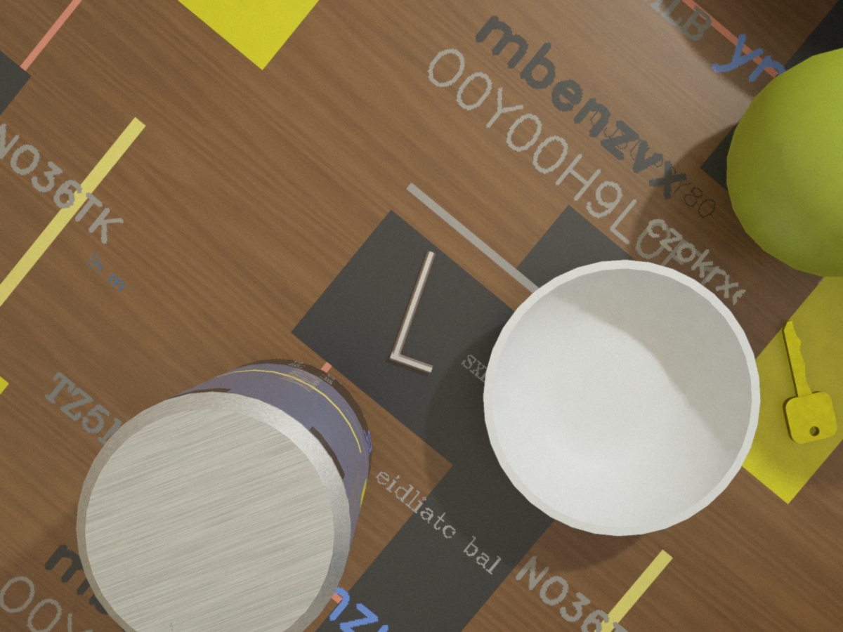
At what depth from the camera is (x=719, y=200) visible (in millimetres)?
326

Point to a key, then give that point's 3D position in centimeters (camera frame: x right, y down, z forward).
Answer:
(805, 401), at (15.1, 3.4, 32.6)

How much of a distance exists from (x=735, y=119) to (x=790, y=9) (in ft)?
0.157

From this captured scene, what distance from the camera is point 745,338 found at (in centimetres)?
29.7

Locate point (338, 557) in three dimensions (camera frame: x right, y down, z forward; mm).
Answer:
(-22, 65, 221)

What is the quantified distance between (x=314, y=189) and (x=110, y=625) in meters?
0.192

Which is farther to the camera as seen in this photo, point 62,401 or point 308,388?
point 62,401

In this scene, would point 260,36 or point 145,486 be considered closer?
point 145,486

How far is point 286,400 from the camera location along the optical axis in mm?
237

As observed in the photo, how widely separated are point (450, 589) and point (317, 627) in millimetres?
55

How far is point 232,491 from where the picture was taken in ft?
0.717

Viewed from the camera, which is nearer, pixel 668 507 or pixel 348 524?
pixel 348 524

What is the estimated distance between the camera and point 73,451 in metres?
0.329

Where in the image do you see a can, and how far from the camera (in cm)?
[227,503], 21.9 cm

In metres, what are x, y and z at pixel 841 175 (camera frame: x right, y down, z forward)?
(0.131, -0.044, 0.257)

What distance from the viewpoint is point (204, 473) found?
0.218 metres

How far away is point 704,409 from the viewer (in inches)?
12.50

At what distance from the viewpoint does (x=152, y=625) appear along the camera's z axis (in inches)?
8.65

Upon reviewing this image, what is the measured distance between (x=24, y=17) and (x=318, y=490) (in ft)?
0.759
